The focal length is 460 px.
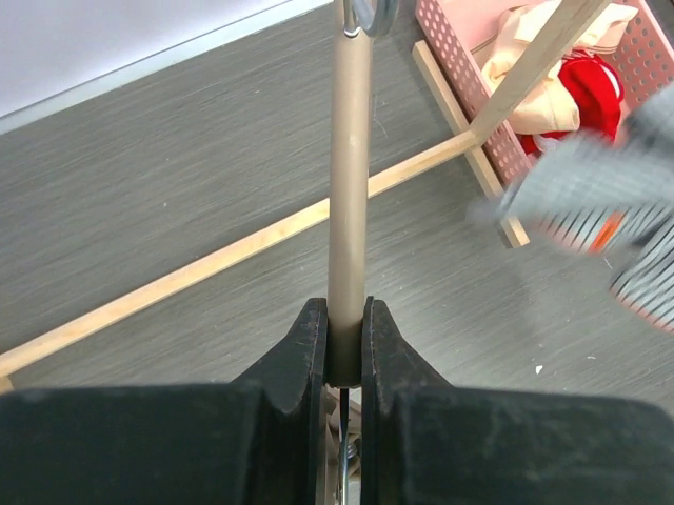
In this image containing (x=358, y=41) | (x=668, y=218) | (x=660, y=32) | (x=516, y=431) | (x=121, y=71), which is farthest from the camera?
(x=121, y=71)

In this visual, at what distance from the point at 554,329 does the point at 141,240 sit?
49.1 centimetres

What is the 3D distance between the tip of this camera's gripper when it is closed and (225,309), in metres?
0.394

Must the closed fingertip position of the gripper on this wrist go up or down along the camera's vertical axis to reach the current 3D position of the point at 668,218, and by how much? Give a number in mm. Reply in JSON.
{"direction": "up", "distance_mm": 39}

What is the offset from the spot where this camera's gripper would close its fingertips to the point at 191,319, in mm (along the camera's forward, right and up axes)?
(368, -166, -57)

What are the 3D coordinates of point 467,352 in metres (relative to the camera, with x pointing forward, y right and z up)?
(0.519, 0.150, -0.116)

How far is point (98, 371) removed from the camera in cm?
50.9

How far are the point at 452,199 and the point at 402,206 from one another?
6.0cm

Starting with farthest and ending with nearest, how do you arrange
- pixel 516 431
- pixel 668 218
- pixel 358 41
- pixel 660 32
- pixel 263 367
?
1. pixel 660 32
2. pixel 668 218
3. pixel 358 41
4. pixel 263 367
5. pixel 516 431

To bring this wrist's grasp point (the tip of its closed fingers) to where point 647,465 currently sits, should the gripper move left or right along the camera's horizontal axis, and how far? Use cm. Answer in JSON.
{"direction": "right", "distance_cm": 2.0}

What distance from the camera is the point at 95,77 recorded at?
1.811 feet

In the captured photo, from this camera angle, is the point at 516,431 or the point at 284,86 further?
the point at 284,86

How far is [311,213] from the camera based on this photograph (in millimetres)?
493

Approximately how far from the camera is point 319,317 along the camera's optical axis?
0.120 m

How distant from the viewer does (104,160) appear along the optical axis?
53.9 cm

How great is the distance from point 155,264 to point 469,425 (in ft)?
1.768

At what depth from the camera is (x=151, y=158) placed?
54.0 centimetres

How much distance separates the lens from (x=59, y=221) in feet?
1.737

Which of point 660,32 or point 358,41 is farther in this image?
point 660,32

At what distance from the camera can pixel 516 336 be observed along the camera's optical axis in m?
0.522

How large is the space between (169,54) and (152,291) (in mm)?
294

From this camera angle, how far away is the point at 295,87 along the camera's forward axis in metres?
0.555

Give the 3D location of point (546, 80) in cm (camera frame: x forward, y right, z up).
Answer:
(47.7, 22.3, 18.3)

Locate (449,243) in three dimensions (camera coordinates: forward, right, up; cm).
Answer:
(53.4, 13.3, 1.1)

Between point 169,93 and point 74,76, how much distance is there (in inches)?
4.32

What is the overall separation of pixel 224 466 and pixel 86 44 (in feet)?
1.964

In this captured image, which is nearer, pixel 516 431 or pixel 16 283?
pixel 516 431
